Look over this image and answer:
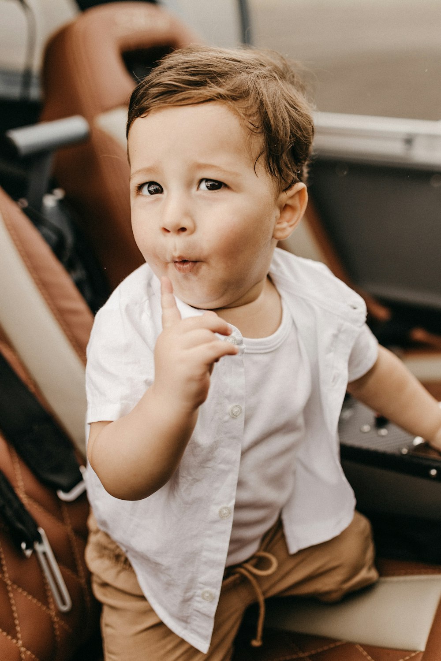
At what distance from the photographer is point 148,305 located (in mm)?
672

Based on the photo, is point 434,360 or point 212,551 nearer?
point 212,551

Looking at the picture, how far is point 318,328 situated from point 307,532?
0.28 meters

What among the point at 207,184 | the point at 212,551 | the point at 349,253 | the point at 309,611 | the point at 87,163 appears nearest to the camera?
the point at 207,184

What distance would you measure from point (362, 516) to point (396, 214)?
951 mm

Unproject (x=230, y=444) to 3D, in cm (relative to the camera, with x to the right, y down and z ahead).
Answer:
(1, 13, 67)

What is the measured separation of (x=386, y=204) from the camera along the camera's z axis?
1.62 meters

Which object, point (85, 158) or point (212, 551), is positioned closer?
point (212, 551)

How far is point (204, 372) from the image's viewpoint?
1.73 ft

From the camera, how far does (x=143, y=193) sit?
0.60 metres

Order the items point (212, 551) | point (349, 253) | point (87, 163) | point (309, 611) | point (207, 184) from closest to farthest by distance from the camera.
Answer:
point (207, 184) < point (212, 551) < point (309, 611) < point (87, 163) < point (349, 253)

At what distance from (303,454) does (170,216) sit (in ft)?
1.41

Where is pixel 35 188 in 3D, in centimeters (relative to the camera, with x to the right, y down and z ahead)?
(-34, -26, 111)

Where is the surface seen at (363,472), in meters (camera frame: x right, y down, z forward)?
(0.21, 0.21, 0.91)

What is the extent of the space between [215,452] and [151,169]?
31cm

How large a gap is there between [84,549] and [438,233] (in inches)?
46.1

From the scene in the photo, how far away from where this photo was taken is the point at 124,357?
24.4 inches

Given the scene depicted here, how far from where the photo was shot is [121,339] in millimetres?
628

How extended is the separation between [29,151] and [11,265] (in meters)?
0.27

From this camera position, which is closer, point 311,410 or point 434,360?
point 311,410

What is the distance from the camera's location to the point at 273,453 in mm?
748

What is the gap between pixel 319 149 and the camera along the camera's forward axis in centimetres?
165

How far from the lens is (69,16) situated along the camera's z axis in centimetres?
173
